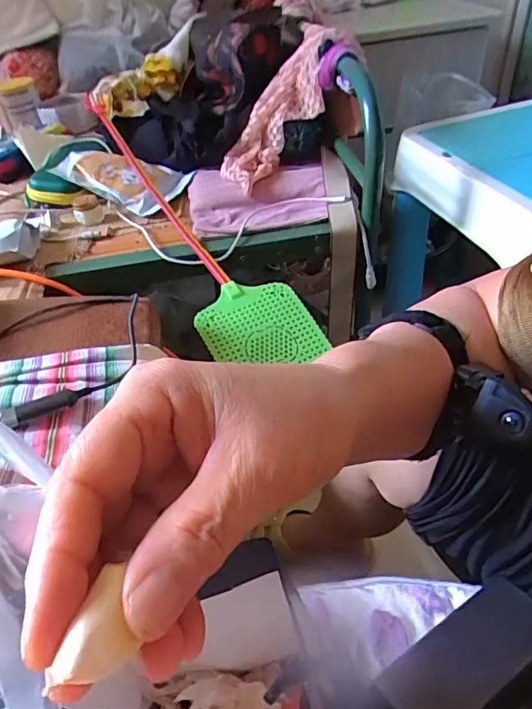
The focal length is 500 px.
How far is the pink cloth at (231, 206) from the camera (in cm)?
74.6
